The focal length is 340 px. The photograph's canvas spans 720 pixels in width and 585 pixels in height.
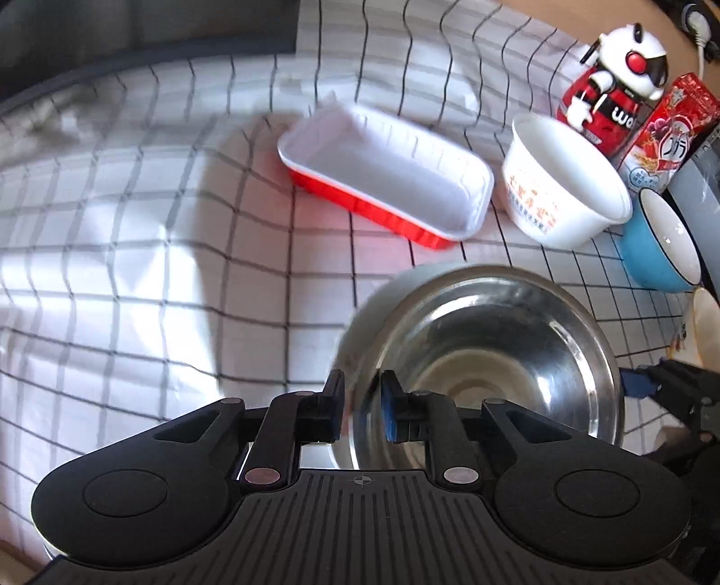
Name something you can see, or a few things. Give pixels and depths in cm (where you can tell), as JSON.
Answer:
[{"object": "blue bowl", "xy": [662, 243]}, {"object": "red snack packet", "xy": [671, 131]}, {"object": "pale outer bowl", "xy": [383, 297]}, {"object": "white paper bowl", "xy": [563, 185]}, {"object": "steel bowl", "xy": [486, 356], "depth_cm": 18.6}, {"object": "checked cloth", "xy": [135, 270], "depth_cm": 18.7}]

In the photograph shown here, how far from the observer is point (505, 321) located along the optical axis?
0.18 metres

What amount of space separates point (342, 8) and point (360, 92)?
10.4 cm

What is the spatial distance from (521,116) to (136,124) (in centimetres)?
39.9

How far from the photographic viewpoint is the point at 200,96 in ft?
0.95

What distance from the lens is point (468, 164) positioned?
0.956ft

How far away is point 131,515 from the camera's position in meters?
0.04

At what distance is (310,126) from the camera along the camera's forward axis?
26.7 centimetres

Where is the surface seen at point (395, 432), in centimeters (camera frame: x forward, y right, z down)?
(10.1, 1.1, 4.3)

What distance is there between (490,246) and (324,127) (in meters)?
0.19

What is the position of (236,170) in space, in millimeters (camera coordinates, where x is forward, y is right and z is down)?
(232, -95, -96)

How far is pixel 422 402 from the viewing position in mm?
102

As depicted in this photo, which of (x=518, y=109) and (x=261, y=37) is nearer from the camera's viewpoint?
(x=261, y=37)

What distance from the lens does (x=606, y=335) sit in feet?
0.89

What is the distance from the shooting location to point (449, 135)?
0.35 metres

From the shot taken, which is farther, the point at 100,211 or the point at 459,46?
the point at 459,46

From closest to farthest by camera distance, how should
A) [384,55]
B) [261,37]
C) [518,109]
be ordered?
[261,37] < [384,55] < [518,109]

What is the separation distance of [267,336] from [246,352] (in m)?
0.02
